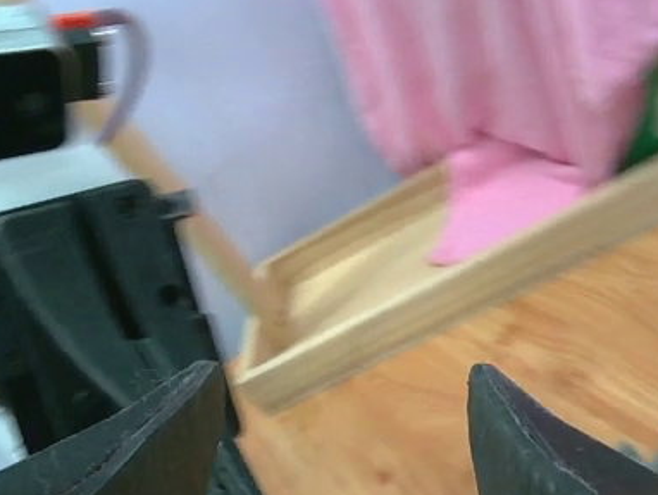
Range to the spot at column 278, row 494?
0.599 m
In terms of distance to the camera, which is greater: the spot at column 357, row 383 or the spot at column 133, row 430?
The spot at column 357, row 383
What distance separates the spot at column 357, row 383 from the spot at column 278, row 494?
0.130 m
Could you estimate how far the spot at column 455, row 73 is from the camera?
0.684 m
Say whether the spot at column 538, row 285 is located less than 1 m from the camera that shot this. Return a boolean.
True
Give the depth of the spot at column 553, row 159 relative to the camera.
0.702 m
